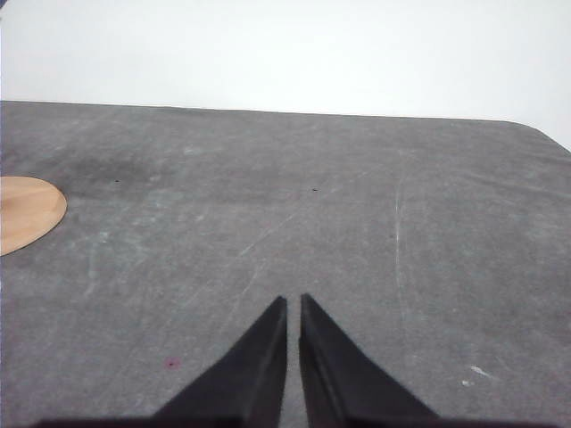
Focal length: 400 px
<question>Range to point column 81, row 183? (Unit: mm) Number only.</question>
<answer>453</answer>
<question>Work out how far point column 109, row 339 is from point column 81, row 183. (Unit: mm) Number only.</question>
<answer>248</answer>
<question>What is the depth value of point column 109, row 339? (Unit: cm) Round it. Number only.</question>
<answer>27</answer>
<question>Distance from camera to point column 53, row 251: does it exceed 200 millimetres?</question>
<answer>yes</answer>
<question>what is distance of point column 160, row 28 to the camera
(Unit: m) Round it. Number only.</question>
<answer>0.65</answer>
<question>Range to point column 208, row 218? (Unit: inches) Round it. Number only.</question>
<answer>16</answer>
